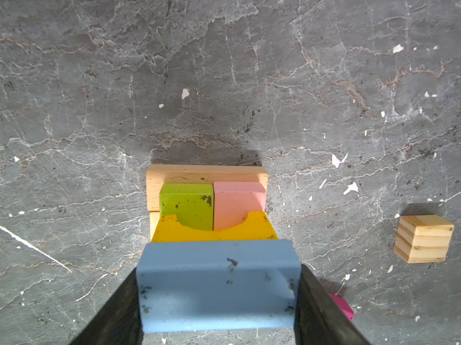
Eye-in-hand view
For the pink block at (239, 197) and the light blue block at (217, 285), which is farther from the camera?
The pink block is more distant.

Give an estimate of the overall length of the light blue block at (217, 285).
Approximately 6.0 centimetres.

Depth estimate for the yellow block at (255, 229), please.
10.9 centimetres from the camera.

